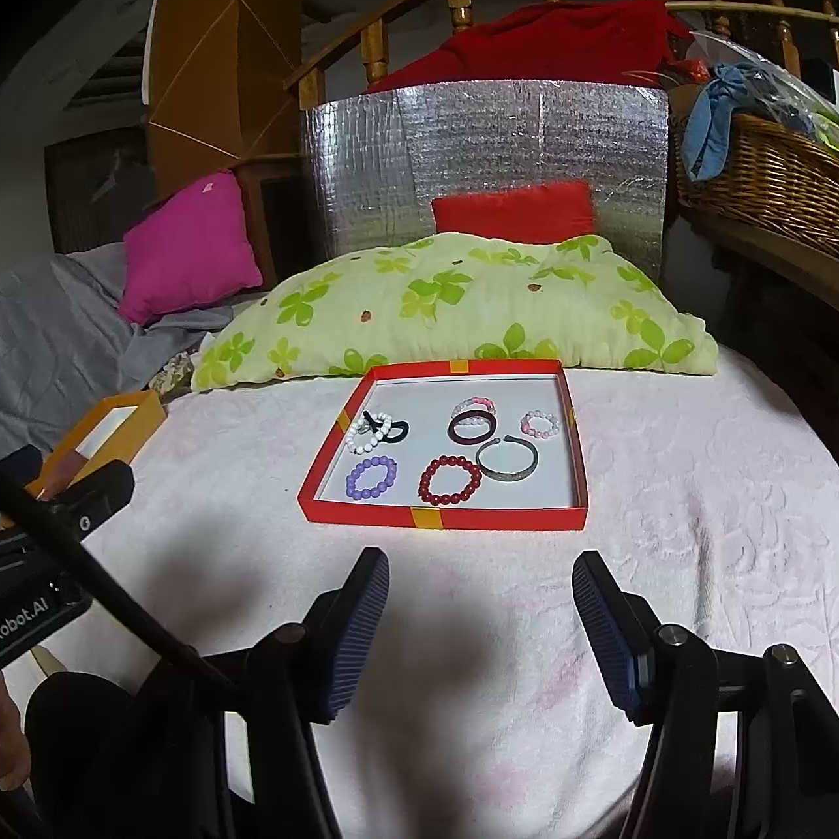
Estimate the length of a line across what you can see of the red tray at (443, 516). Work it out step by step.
True size ≈ 28.2 cm
Edges: (321, 445), (580, 445)
Apparent size = 580 - 321 = 259 px
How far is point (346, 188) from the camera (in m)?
0.936
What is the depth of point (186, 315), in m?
0.717
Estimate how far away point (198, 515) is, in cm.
37.6
